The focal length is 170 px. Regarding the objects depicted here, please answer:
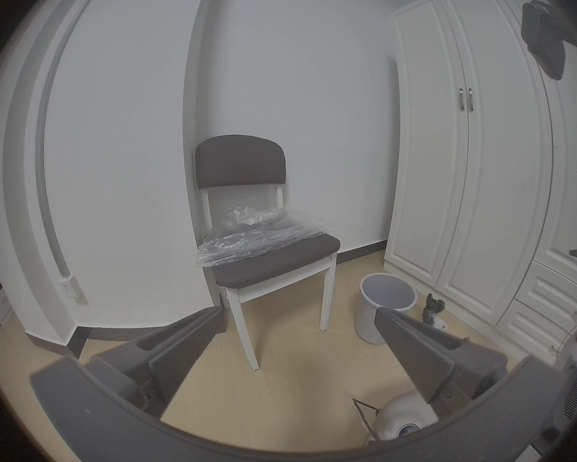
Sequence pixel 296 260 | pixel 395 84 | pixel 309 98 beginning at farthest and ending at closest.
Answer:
1. pixel 395 84
2. pixel 309 98
3. pixel 296 260

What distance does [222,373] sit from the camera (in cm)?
48.7

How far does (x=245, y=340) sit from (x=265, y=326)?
0.287 m

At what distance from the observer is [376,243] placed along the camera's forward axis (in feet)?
4.265

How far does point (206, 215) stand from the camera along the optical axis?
0.626 m

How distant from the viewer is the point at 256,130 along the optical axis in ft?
2.335

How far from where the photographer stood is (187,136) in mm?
451

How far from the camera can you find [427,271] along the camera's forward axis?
752mm

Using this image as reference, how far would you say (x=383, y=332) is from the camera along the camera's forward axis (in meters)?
0.080

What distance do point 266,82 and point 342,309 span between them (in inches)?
46.82

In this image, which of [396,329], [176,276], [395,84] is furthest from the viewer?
[395,84]

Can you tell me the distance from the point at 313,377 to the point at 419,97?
1.371m

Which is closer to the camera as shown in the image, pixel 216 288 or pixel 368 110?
pixel 216 288

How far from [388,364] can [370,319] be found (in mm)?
211

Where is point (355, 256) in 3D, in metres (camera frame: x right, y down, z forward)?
(0.525, 0.202, 1.247)

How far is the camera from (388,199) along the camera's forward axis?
3.907 feet

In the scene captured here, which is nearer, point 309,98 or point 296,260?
point 296,260

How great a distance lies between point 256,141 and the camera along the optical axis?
2.105ft

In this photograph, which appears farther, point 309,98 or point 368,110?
point 368,110

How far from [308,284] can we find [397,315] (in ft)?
3.169

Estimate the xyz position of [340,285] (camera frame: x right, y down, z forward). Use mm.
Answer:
(315, 335, 971)

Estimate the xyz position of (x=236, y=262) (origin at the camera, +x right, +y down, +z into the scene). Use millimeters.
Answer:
(-128, 78, 403)

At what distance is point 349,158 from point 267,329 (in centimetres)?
103.7
